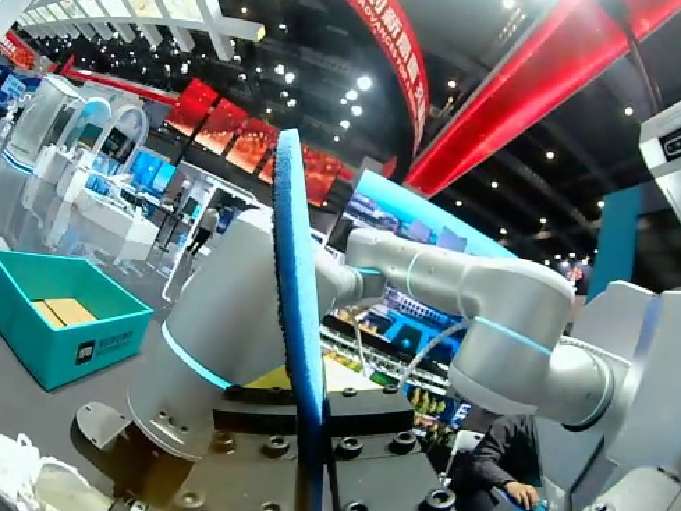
Which object has the greater depth, pixel (531, 88) or pixel (339, 184)?
pixel (339, 184)

How far back from the lens is pixel (81, 208)? No need to be exact.
339 cm

Find the depth of pixel (205, 87). No need to be exact.
573 cm

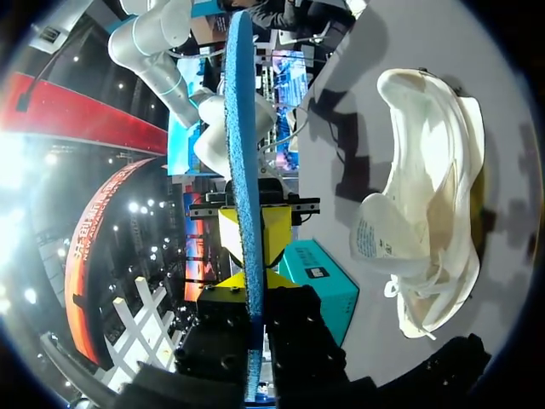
Which object has the greater depth, pixel (357, 70) or pixel (175, 244)?
pixel (175, 244)

How far back from the lens is pixel (323, 240)? No need to be exact.
59 cm

Find the depth of pixel (370, 79). No need to be exact.
24 cm

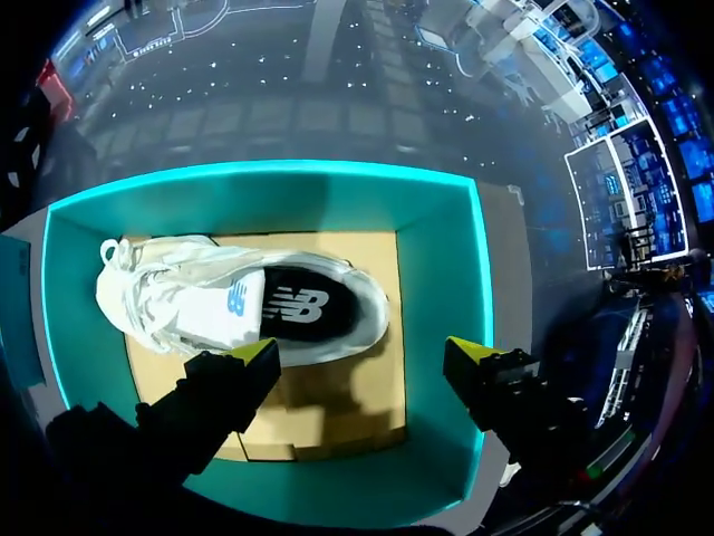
Which object has the greater depth, pixel (380, 443) or pixel (435, 323)?
pixel (380, 443)

How far back from the lens is pixel (440, 354)? No need to be exact.
19 cm

Find the depth of pixel (544, 315). No need to be exact.
36 cm

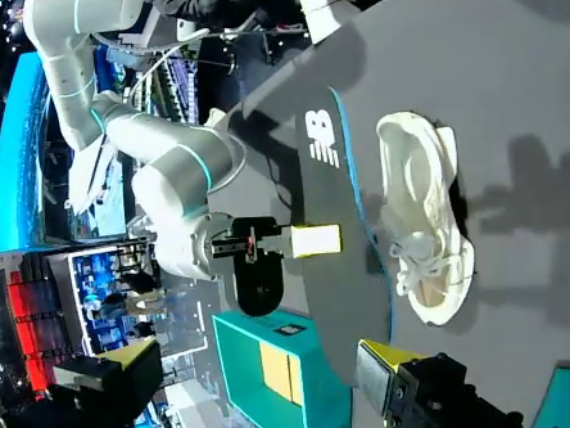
Which object has the greater depth, pixel (340, 85) or pixel (268, 72)?
pixel (268, 72)

How far back from the lens is pixel (72, 266)? No need to be exact.
409 cm

Find the depth of pixel (40, 282). No need to be exact.
377 cm

